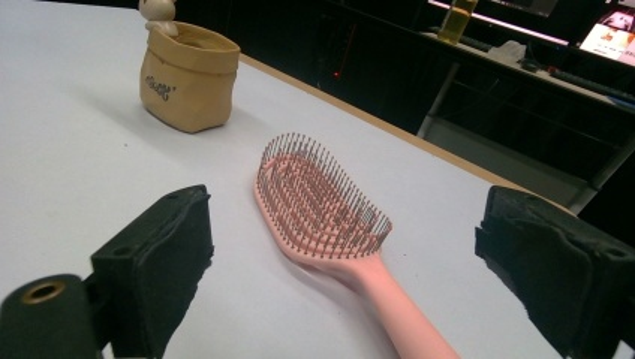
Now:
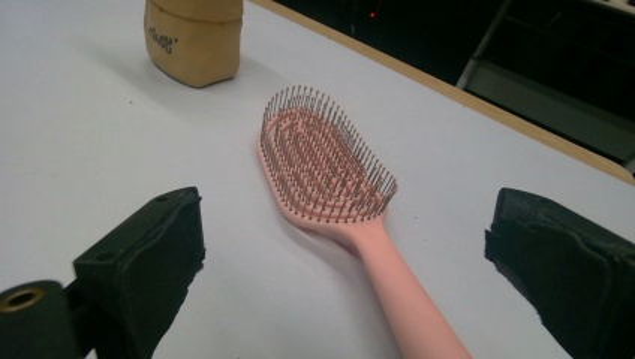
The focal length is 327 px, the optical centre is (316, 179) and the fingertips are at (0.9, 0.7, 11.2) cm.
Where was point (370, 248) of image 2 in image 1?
[373, 281]
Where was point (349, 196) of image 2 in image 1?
[347, 234]
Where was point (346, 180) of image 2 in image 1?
[342, 219]
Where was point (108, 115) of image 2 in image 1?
[104, 157]
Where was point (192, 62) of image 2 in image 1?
[188, 108]
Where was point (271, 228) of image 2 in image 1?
[273, 266]
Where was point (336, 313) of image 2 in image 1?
[345, 347]
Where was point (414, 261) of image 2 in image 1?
[409, 294]
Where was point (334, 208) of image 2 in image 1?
[335, 245]
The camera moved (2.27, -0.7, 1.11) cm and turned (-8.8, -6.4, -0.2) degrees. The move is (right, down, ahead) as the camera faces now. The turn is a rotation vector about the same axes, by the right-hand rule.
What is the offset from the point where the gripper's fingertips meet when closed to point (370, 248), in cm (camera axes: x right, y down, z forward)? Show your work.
In image 1: (373, 281)
Lens distortion: small
With the camera's turn undone = (373, 281) rotated by (8.8, 6.4, 0.2) degrees = (409, 230)
Disparity in x = 409 - 370 = 39 px
Pixels from centre = 409 - 316 = 93 px
Depth = (focal length * move right - pixels from centre * move ahead) / disparity = (327 * 2.27 - 93 * 1.11) / 39 = (742.29 - 103.23) / 39 = 639.06 / 39 = 16.4 cm
Right of the camera = (x - centre x) * depth / focal length = (370 - 316) * 16.4 / 327 = 2.7 cm
Down from the camera = (y - centre y) * depth / focal length = (248 - 179) * 16.4 / 327 = 3.5 cm
Offset = (right, down, depth) - fingertips = (2.7, 3.5, 16.4) - (0.9, 0.7, 11.2) = (1.8, 2.8, 5.2) cm
If I closed now, would that point be between the fingertips? no
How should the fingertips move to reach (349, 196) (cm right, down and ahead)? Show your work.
In image 1: (347, 234)
Lens distortion: small
With the camera's turn undone = (347, 234) rotated by (8.8, 6.4, 0.2) degrees = (384, 184)
Disparity in x = 384 - 349 = 35 px
Pixels from centre = 384 - 316 = 68 px
Depth = (focal length * move right - pixels from centre * move ahead) / disparity = (327 * 2.27 - 68 * 1.11) / 35 = (742.29 - 75.48) / 35 = 666.81 / 35 = 19.1 cm
Right of the camera = (x - centre x) * depth / focal length = (349 - 316) * 19.1 / 327 = 1.9 cm
Down from the camera = (y - centre y) * depth / focal length = (196 - 179) * 19.1 / 327 = 1.0 cm
Offset = (right, down, depth) - fingertips = (1.9, 1.0, 19.1) - (0.9, 0.7, 11.2) = (1.0, 0.3, 7.9) cm
If I closed now, would that point be between the fingertips? no
